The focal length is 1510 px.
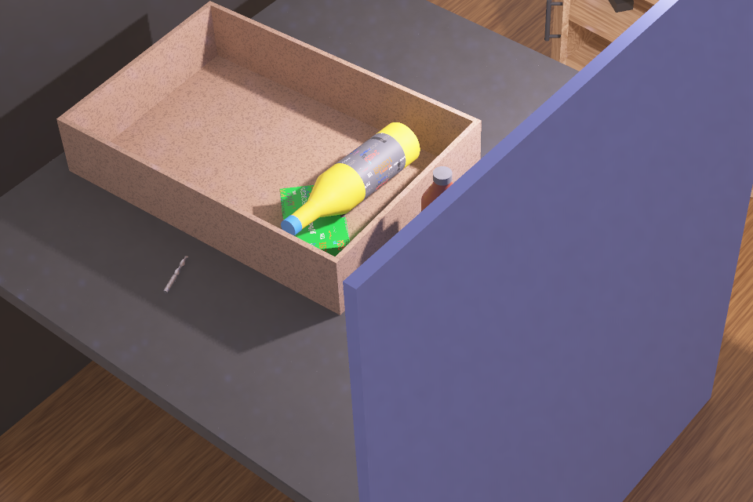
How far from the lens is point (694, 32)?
2.147 m

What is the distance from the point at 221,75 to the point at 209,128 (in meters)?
0.148

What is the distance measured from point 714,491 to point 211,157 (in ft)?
3.892

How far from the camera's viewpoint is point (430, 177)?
2456 millimetres

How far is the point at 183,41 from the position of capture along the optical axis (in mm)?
2756

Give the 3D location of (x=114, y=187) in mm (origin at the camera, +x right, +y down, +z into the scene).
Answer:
(-449, -108, 2591)

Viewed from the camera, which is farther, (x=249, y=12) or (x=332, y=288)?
(x=249, y=12)

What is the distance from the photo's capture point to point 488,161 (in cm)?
183.7

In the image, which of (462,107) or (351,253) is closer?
(351,253)

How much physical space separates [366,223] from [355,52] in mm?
463

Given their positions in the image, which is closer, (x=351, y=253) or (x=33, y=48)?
(x=351, y=253)

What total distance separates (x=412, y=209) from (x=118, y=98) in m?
0.594

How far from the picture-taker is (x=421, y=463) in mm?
2074

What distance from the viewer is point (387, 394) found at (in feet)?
6.197

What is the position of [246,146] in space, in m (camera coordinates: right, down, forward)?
(-0.230, -0.186, 2.678)

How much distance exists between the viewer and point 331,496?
2.154m

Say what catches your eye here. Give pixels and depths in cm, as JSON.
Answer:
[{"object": "bottle", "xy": [357, 176], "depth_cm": 246.0}]

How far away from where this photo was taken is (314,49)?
8.776ft
